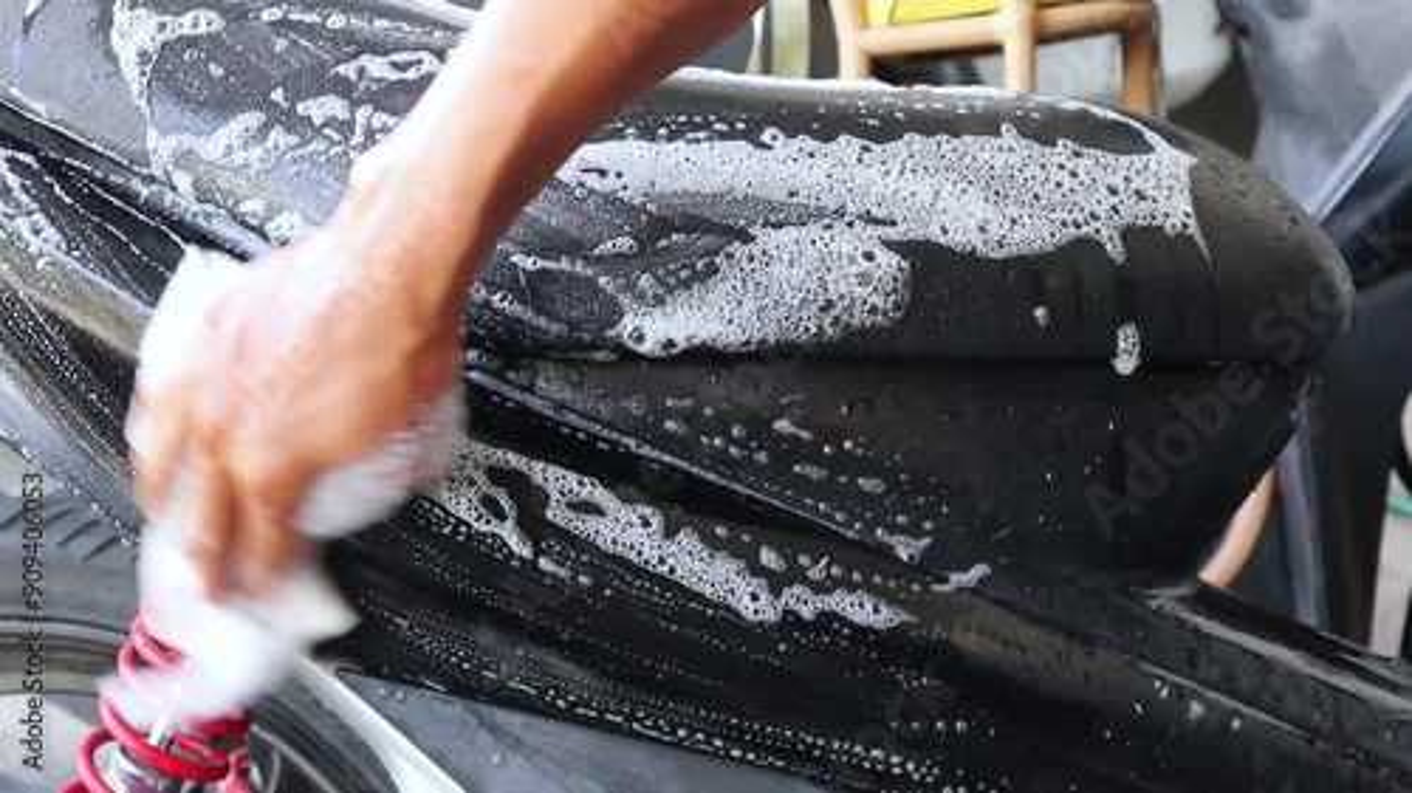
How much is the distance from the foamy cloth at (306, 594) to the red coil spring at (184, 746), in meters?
Around 0.145 m.

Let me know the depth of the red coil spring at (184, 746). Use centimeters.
Around 95.2 cm.

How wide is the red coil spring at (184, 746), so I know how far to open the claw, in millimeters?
Around 62 mm.

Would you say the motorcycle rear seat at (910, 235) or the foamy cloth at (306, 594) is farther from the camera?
The motorcycle rear seat.

